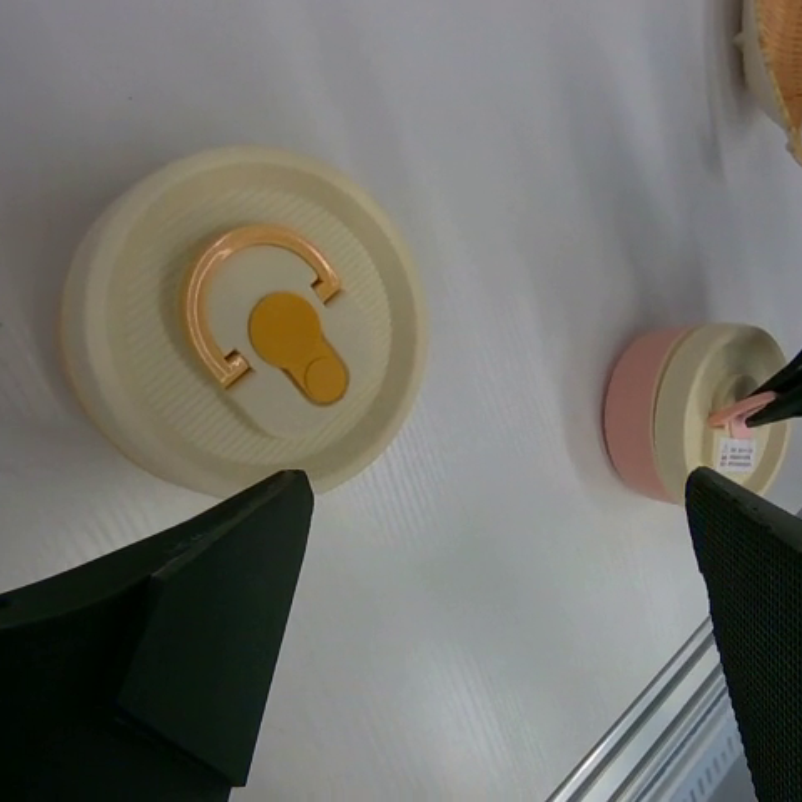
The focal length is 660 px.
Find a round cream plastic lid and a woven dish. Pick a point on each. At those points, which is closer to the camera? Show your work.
Round cream plastic lid: at (243, 321), depth ≈ 20.2 cm
Woven dish: at (782, 40), depth ≈ 51.1 cm
Compare the depths: 20.2 < 51.1
Closer: round cream plastic lid
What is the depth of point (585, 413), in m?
0.401
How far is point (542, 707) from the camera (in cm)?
38.8
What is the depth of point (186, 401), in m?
0.197
